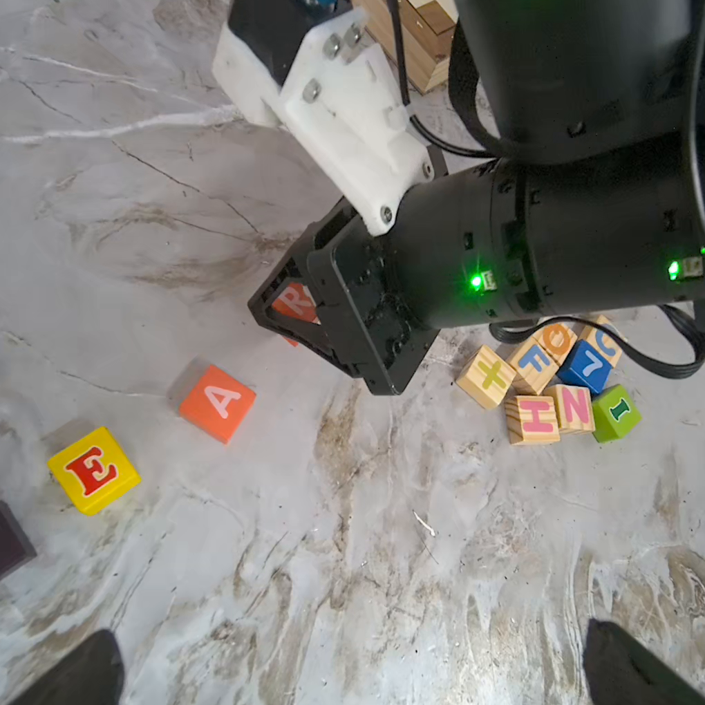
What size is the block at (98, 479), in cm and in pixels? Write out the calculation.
Physical size ≈ 3.2 cm
Edges: (73, 443), (113, 500)
Apparent size = √((113 - 73)² + (500 - 443)²) = 70 px
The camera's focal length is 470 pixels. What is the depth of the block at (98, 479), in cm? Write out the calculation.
Distance = focal length · physical size / apparent size = 470 · 3.2 / 70 = 21.5 cm
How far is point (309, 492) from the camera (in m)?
0.266
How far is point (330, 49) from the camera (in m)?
0.160
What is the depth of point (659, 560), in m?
0.330
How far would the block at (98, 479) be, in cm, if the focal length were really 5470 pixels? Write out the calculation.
Distance = focal length · physical size / apparent size = 5470 · 3.2 / 70 = 250.1 cm
